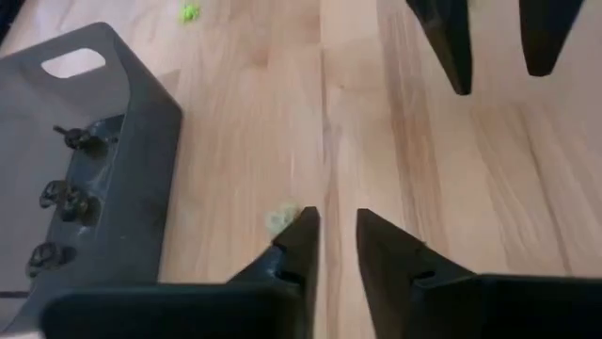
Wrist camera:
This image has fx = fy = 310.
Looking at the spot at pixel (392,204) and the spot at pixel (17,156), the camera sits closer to the spot at pixel (392,204).
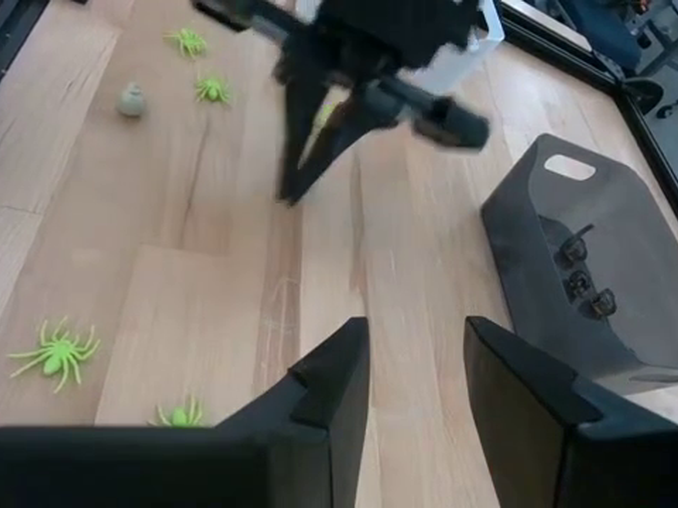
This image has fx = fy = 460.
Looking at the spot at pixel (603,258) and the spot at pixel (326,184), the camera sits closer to the spot at pixel (326,184).
